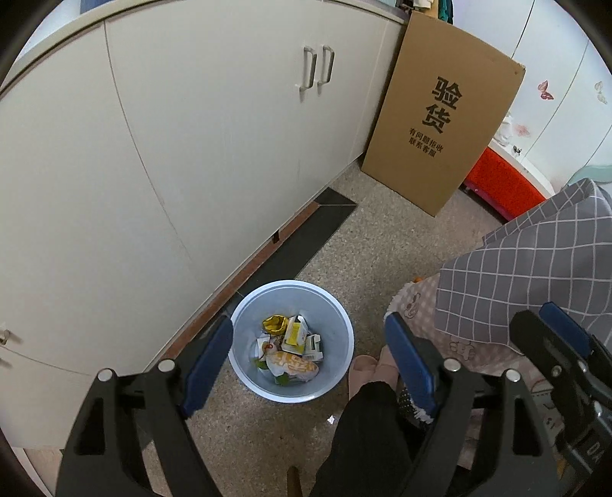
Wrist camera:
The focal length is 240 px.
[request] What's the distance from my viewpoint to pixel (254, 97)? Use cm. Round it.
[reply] 33 centimetres
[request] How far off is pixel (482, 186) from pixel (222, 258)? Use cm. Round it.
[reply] 136 centimetres
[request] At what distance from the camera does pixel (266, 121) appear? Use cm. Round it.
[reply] 40 centimetres
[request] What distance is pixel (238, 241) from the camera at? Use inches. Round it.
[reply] 24 inches
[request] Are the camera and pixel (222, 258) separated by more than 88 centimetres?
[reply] no
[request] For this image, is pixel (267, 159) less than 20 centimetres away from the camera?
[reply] no
